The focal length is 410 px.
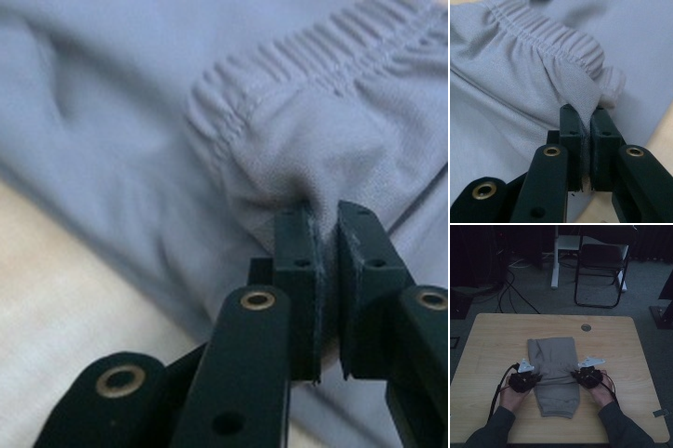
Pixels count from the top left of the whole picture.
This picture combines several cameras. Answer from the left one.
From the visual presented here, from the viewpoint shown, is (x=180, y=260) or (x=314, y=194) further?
(x=180, y=260)

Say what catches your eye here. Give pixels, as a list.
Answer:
- stretchy band [327,56]

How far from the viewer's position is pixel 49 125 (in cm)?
16.6

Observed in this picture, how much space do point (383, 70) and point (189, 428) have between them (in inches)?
5.02

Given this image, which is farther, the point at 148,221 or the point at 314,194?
the point at 148,221

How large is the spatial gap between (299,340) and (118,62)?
14.2 centimetres

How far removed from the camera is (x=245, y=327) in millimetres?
64

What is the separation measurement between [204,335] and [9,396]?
6.2 centimetres

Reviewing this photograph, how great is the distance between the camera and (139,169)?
15.5 centimetres

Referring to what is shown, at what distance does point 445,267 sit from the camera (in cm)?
14.8

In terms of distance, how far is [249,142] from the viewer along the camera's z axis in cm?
10.1

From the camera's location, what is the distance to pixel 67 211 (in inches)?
5.85

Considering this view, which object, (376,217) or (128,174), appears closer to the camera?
(376,217)

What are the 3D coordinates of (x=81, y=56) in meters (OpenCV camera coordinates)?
(-0.058, -0.069, 0.178)

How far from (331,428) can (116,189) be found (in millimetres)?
103

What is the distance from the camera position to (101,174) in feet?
0.501

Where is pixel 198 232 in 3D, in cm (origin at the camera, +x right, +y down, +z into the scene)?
(-0.7, 0.3, 13.2)

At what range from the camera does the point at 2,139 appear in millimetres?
160
